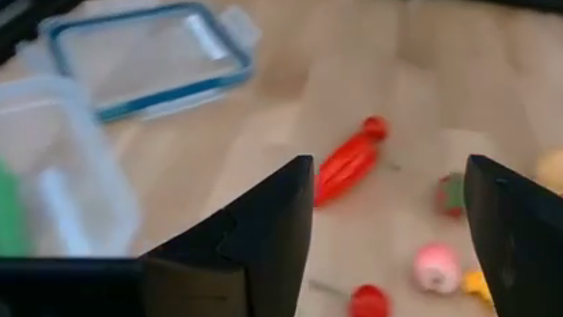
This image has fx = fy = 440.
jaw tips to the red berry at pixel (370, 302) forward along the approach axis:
10.8 cm
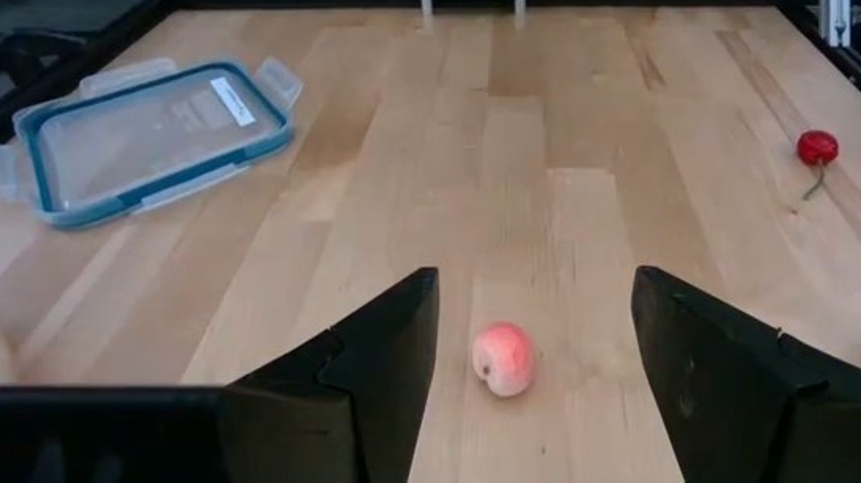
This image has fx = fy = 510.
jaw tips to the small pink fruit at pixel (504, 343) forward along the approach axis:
10.0 cm
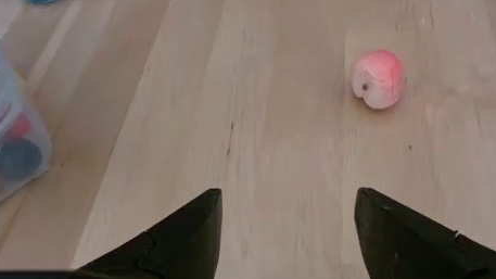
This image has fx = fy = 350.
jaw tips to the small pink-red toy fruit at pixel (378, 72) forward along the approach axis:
9.7 cm
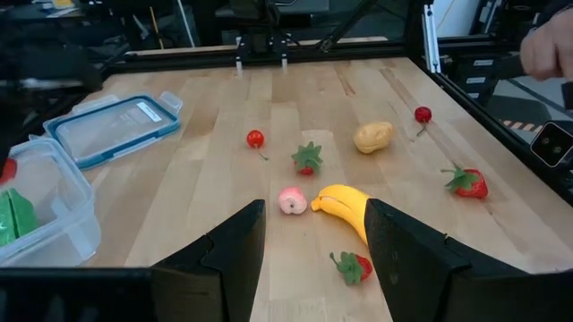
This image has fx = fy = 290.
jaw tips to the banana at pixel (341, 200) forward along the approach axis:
16.7 cm
